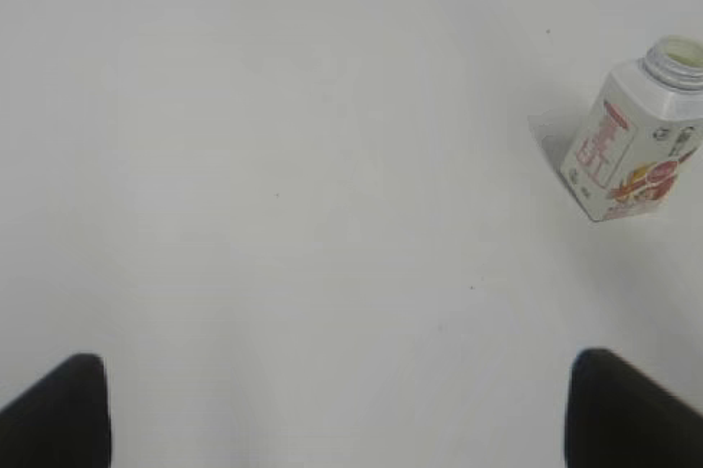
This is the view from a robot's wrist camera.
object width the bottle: 64 mm
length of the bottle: 121 mm
